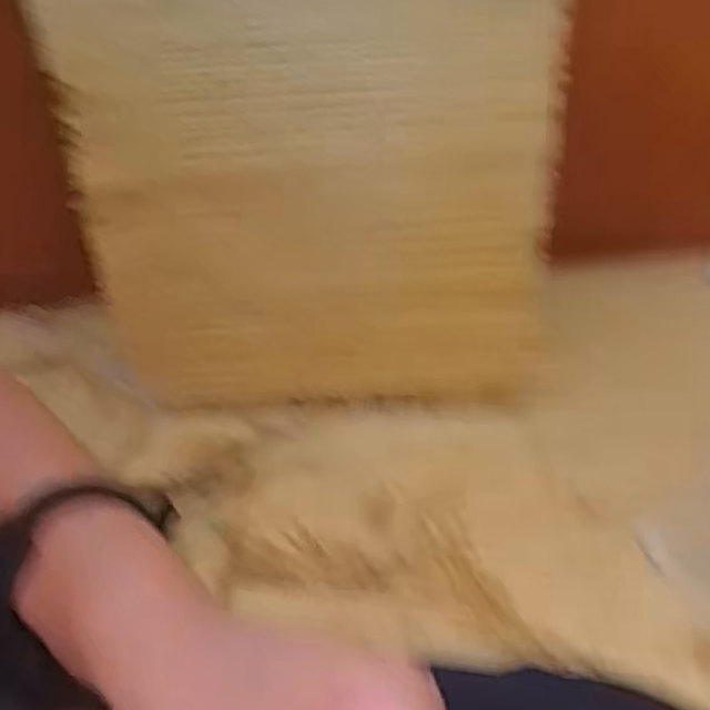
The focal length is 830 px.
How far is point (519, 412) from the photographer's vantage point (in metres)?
0.910

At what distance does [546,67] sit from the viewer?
722 millimetres

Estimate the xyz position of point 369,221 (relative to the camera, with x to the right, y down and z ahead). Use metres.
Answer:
(0.014, -0.125, 0.779)

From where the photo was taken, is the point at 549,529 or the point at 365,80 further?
the point at 549,529

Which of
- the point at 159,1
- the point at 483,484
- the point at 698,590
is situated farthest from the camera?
the point at 483,484

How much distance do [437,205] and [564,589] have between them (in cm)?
39.1

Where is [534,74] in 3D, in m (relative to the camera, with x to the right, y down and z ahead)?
(0.156, -0.244, 0.725)

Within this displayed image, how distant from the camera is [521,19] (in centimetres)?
69.6

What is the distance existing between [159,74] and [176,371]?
30.3 cm

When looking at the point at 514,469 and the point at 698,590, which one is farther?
the point at 514,469

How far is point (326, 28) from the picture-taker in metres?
0.673

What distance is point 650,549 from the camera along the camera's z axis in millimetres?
803

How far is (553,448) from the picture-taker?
0.927 metres

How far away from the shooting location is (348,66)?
0.691 meters

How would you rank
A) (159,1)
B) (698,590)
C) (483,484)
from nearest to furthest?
(159,1) → (698,590) → (483,484)

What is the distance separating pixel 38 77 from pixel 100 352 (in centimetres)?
36.4

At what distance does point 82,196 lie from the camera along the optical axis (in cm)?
76.8

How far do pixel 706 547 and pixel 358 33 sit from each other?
56.5 centimetres

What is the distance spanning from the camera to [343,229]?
785mm

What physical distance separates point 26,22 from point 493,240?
0.446m

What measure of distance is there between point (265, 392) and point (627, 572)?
40.7cm

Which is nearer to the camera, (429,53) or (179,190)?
(429,53)

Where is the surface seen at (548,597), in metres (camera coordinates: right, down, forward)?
(0.190, 0.238, 0.807)
